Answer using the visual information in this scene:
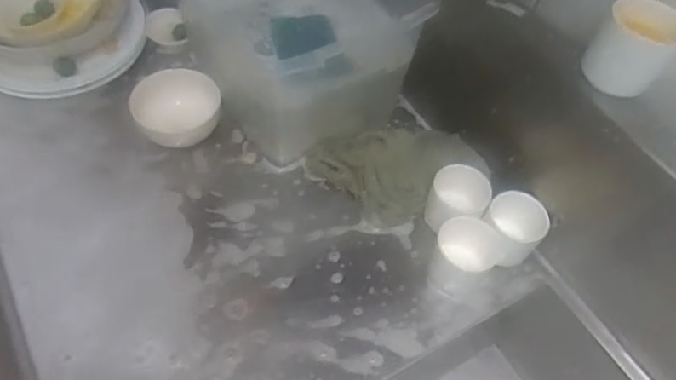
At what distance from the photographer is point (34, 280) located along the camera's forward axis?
58.9 cm

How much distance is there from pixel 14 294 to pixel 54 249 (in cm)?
6.4

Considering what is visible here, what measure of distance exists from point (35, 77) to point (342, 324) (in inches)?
20.64

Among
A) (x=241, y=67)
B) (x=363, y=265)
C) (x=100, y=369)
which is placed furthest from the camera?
(x=241, y=67)

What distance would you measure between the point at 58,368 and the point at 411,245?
39.5cm

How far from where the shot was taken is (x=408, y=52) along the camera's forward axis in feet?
2.118

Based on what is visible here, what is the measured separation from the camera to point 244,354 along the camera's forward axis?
0.565 meters

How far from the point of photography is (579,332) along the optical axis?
0.651 meters

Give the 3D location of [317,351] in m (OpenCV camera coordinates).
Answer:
(-0.022, 0.166, 0.572)

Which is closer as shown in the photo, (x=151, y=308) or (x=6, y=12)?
(x=151, y=308)

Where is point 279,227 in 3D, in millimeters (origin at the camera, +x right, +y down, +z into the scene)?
(-69, 44, 659)

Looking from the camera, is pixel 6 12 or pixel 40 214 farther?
pixel 6 12

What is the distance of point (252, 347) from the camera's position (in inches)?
22.47

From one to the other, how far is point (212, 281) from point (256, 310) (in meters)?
0.062

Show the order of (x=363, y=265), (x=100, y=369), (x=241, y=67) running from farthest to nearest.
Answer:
(x=241, y=67) > (x=363, y=265) > (x=100, y=369)

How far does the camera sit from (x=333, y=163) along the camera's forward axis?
2.244 ft

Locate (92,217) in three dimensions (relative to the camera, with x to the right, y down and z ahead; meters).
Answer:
(-0.289, 0.033, 0.654)

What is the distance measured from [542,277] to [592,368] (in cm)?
13.4

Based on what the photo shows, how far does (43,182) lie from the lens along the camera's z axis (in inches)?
26.72

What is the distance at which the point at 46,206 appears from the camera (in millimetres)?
658

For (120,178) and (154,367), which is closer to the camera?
(154,367)

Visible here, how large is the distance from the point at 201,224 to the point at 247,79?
0.192 m

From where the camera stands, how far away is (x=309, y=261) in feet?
2.080
